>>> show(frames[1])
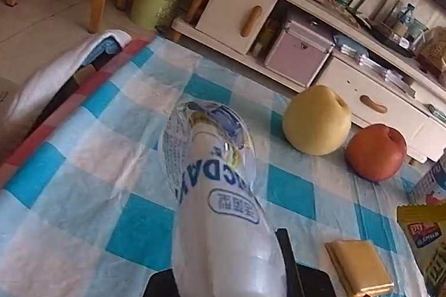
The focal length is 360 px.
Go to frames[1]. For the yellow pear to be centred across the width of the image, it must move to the left.
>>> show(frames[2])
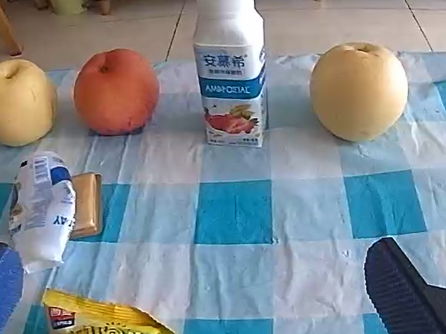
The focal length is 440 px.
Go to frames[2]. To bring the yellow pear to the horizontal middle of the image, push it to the right.
